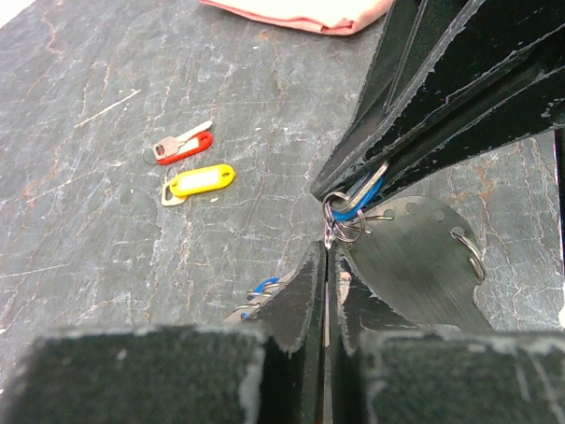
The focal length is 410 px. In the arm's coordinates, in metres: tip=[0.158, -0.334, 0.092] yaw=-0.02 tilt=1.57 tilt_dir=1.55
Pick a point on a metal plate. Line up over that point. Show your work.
Metal plate: pixel (416, 272)
Where the gripper would land: (364, 334)
Error right in the image ≈ 0.031 m
Error up in the image ≈ 0.030 m
Image right, in the arm's axes = (cos(yaw), sin(yaw)) = (cos(-0.02), sin(-0.02)) = (1.000, -0.020)
Image up, in the arm's axes = (-sin(yaw), cos(yaw)) = (0.020, 1.000)
Move = error right · image right + error up · image up = 0.031 · (1.000, -0.020) + 0.030 · (0.020, 1.000) = (0.032, 0.029) m
Target = tip + move = (0.158, -0.334) + (0.032, 0.029) = (0.190, -0.305) m
Length of the move = √(0.032² + 0.029²) = 0.043 m
Lined up before the move (within 0.02 m)? 0.043 ≥ 0.02, so no
